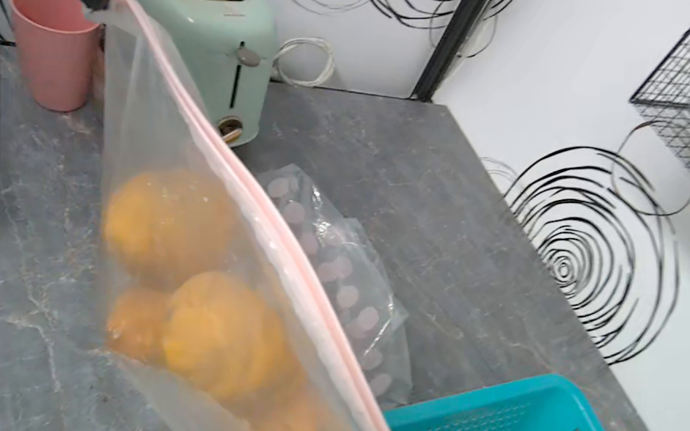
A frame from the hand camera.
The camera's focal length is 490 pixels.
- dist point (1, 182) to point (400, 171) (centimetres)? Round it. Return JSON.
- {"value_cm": 50}
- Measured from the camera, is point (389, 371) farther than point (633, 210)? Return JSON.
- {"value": false}
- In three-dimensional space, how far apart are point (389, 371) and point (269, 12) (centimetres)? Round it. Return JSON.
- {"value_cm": 38}
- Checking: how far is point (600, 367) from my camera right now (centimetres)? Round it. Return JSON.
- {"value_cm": 66}
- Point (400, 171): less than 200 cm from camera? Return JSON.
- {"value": true}
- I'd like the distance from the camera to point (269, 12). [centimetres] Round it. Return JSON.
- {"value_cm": 56}
